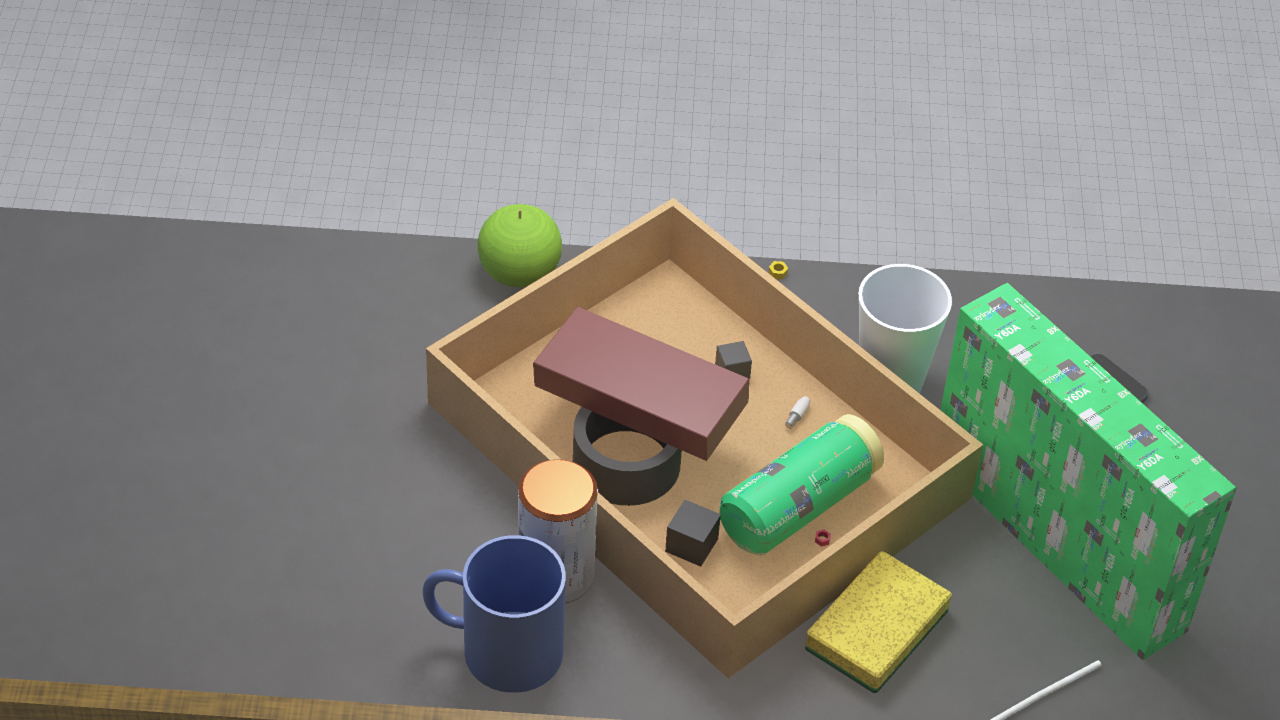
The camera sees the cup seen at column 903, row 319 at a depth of 2.33 m.
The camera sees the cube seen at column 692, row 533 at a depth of 2.17 m.
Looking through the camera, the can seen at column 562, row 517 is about 2.07 m away.
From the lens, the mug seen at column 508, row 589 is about 2.12 m away.
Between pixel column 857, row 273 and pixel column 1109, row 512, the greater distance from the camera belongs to pixel column 857, row 273.
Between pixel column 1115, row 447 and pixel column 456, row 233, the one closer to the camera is pixel column 1115, row 447.
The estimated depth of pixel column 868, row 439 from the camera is 2.22 m.
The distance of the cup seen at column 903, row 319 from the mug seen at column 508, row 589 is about 0.47 m.
